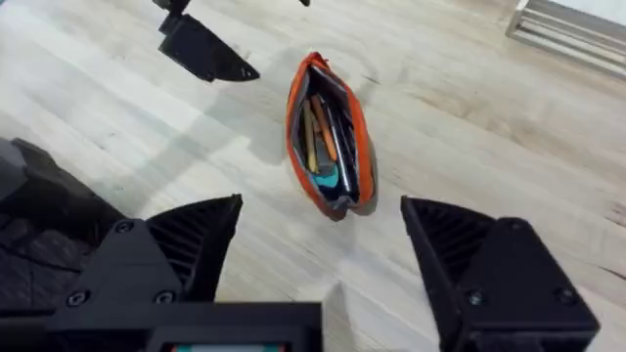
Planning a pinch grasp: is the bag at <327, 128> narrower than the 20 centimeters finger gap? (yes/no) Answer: Yes.
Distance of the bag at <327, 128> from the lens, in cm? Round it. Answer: Depth: 49 centimeters.
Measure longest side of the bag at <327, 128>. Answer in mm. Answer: That's around 216 millimeters.
